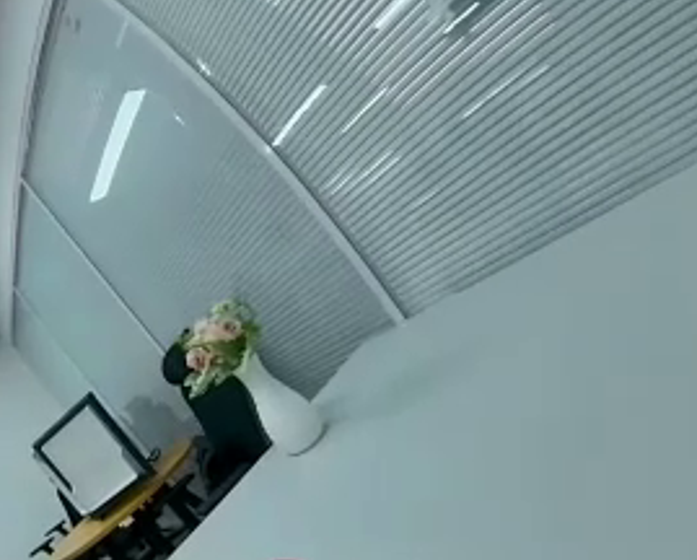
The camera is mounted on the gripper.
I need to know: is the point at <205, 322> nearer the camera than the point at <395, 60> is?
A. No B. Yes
B

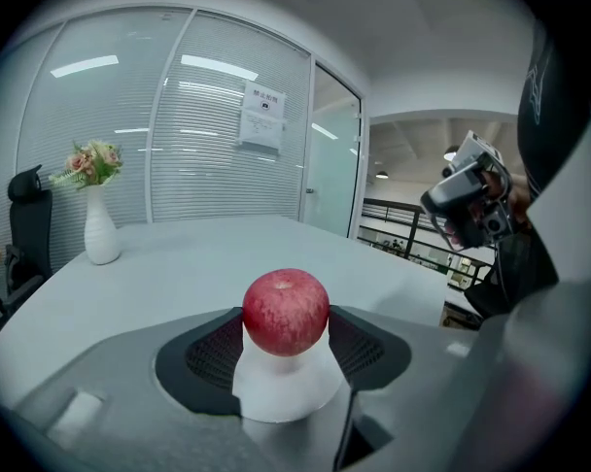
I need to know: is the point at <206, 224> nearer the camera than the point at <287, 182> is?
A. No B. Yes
B

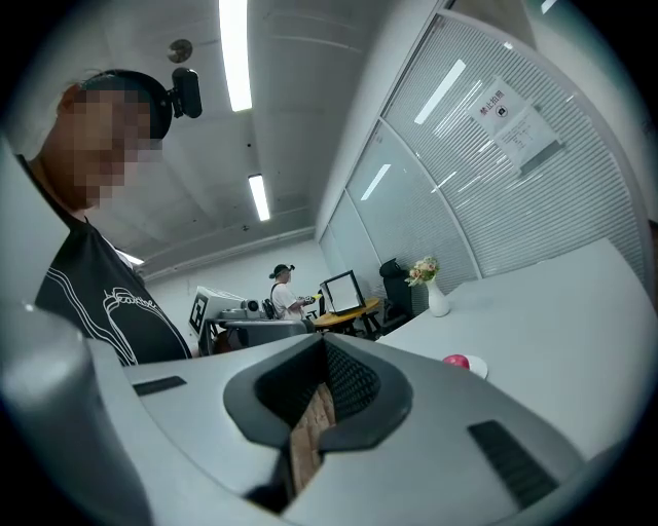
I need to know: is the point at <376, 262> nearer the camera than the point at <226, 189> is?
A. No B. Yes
B

